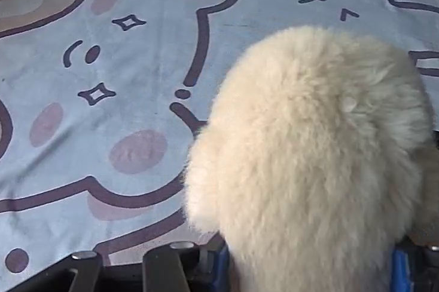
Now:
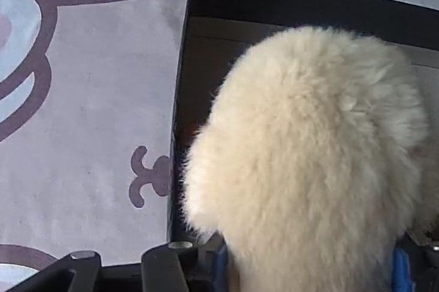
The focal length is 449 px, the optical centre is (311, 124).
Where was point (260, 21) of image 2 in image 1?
hidden
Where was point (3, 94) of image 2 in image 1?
[164, 197]
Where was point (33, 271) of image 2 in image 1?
out of view
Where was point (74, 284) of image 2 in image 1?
on the gripper
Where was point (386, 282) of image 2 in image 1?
moved
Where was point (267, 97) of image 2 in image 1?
moved
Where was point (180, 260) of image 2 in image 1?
on the gripper
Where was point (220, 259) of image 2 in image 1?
on the gripper
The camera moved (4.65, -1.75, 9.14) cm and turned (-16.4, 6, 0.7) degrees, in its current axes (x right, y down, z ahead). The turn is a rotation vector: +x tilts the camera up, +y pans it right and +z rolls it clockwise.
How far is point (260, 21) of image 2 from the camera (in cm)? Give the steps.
Same point in image 1: hidden, so can't triangulate
Estimated depth ≈ 27.7 cm
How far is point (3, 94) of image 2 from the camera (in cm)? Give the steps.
Same point in image 1: (164, 197)
Lens distortion: too large to triangulate
Estimated depth ≈ 24.0 cm
